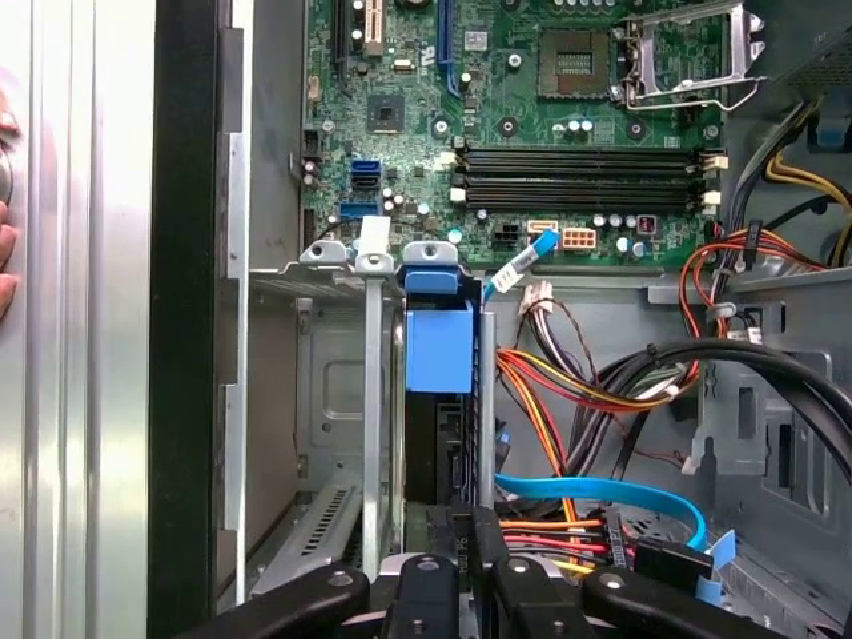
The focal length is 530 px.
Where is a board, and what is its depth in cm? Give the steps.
Position in the image: (348, 127)
Endpoints: (306, 133), (720, 133)
Span in pixels = 720 - 306 = 414 px
Real span ≈ 24.0 cm
Depth = focal length × real span / span in pixels = 530 × 24.0 / 414 = 30.7 cm
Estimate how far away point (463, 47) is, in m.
0.308
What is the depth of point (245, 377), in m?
0.160
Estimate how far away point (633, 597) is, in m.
0.097
